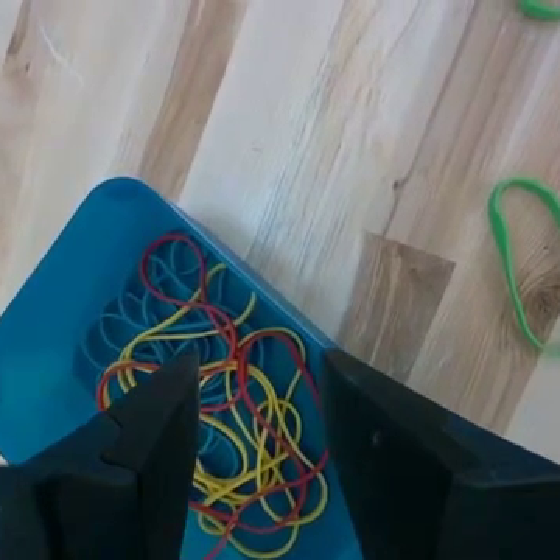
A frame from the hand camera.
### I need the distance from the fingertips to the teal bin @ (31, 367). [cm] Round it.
17

